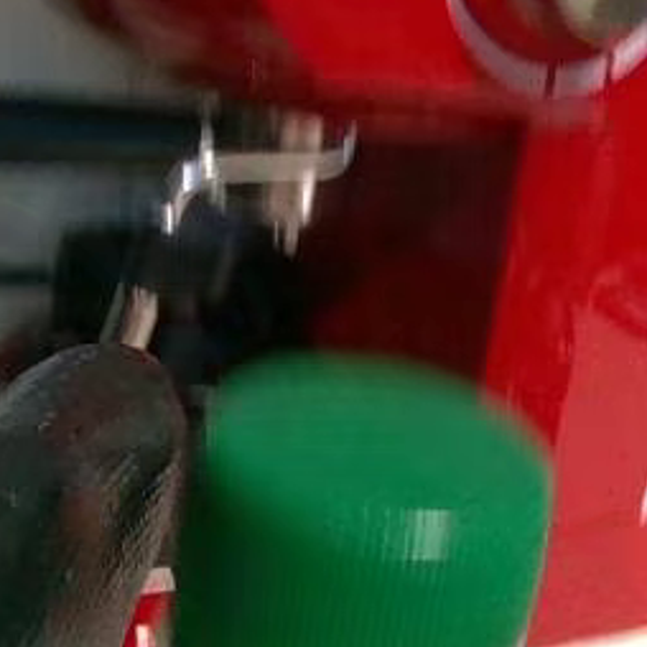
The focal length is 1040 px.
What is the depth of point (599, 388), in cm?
30.9
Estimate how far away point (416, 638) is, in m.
0.08
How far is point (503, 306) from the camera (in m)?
0.29
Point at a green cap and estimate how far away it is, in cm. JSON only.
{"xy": [352, 543], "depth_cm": 7.9}
